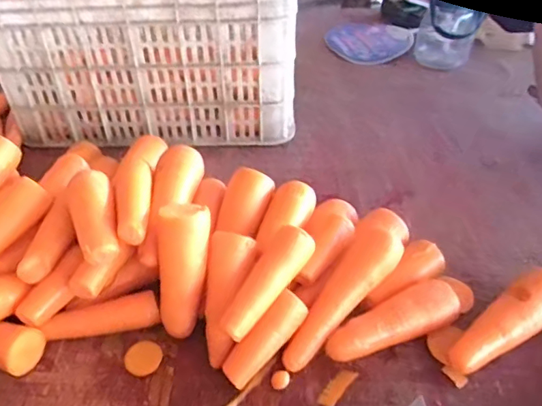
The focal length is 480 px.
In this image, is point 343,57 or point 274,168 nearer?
point 274,168

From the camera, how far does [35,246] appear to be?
0.528 metres

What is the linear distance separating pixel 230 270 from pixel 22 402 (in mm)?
261

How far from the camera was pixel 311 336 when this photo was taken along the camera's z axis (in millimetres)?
523

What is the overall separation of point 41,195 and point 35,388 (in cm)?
22.1

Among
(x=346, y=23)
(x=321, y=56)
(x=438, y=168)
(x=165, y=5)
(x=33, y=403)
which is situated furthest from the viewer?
(x=346, y=23)

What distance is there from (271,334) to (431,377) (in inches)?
6.95

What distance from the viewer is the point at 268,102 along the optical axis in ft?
2.617

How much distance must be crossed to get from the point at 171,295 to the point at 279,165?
0.341m

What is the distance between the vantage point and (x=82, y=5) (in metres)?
0.687

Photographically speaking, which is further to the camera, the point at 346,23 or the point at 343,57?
the point at 346,23

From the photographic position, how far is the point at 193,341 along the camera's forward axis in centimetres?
54.6

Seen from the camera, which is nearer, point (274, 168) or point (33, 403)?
point (33, 403)

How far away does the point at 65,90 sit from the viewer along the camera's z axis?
0.780 meters

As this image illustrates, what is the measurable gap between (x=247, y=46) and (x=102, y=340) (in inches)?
18.58

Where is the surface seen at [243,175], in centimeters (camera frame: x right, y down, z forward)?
(-3.6, -3.5, 60.4)

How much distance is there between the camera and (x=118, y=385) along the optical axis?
506mm

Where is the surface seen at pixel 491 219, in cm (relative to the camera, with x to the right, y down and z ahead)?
(31.3, 2.3, 70.4)

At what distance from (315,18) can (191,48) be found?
2.141 feet

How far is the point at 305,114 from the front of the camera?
0.907 meters

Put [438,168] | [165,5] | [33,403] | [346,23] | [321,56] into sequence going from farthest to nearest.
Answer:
[346,23]
[321,56]
[438,168]
[165,5]
[33,403]

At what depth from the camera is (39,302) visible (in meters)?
0.522

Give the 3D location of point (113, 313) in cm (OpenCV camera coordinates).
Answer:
(-18.6, 13.1, 55.3)
